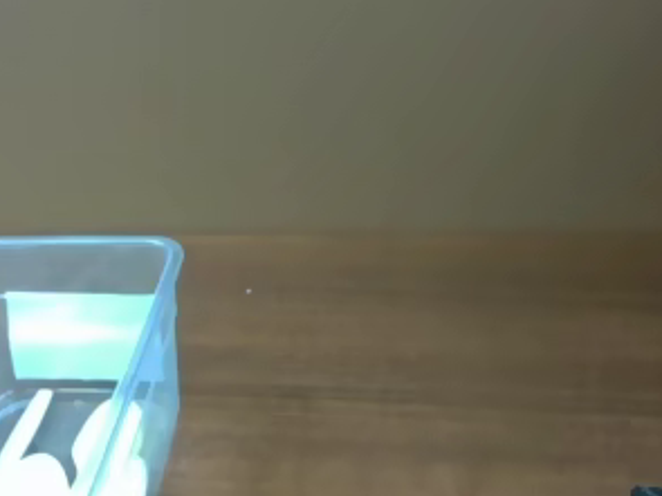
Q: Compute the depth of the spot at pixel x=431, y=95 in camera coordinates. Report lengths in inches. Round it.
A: 23 in
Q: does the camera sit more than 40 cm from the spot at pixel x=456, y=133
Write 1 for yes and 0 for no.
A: 1
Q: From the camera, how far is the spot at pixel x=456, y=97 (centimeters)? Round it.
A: 59 cm
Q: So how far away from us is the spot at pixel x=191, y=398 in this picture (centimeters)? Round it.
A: 42 cm
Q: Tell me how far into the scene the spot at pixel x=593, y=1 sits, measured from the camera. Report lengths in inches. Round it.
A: 22 in
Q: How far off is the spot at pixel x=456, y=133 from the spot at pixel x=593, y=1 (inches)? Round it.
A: 5 in
